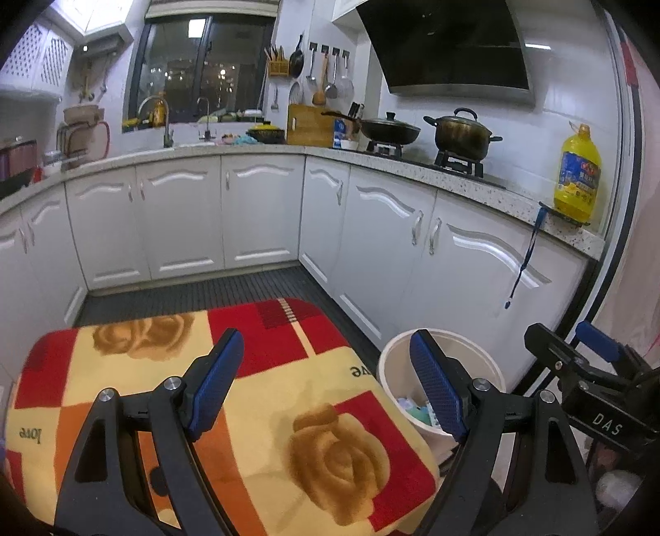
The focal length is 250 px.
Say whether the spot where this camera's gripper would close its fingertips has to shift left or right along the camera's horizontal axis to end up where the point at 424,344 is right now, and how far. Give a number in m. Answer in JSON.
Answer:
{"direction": "right", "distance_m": 0.042}

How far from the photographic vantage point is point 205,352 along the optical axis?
31.4cm

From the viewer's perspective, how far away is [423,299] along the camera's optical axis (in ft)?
2.424

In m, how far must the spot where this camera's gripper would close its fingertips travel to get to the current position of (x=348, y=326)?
1.052

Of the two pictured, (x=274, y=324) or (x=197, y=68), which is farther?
(x=197, y=68)

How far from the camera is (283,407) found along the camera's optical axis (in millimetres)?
259

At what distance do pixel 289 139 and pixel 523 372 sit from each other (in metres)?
1.625

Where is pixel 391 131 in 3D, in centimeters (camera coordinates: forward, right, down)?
(104.2, 30.5, -65.2)

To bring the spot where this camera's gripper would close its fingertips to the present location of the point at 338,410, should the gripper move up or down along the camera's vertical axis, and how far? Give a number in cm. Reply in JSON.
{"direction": "down", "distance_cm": 12.8}

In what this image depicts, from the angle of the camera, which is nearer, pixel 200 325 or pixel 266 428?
pixel 266 428

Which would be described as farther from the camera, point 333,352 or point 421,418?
point 421,418

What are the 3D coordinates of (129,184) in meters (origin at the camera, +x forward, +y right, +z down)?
(0.920, -0.970, -0.423)

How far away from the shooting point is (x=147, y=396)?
65mm

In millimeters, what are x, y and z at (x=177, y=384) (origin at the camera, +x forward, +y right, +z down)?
(71, -52, 40)

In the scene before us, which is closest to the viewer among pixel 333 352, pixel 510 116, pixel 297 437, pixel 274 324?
pixel 297 437

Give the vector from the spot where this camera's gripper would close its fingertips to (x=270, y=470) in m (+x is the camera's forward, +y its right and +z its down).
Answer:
(0.057, -0.055, 0.162)

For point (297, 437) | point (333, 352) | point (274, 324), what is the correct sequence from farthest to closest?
1. point (274, 324)
2. point (333, 352)
3. point (297, 437)

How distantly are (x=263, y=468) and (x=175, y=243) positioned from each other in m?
1.299

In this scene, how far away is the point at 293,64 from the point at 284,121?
0.449 meters

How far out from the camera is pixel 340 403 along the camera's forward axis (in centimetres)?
27.3

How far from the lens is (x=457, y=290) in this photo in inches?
24.39

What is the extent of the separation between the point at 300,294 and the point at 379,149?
2.886 feet

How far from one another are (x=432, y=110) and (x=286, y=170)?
2.928 ft

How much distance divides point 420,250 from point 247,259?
1040 mm

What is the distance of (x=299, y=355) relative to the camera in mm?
336

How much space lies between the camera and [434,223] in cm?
65.7

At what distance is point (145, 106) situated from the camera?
112.5 centimetres
